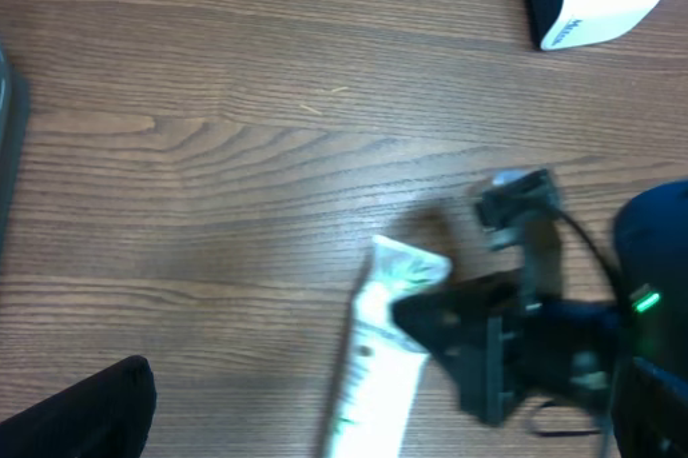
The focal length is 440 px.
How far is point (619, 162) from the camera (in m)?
0.385
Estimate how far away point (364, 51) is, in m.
0.353
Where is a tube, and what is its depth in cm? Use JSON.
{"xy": [385, 358], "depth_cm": 32.1}
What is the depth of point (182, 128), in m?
0.327
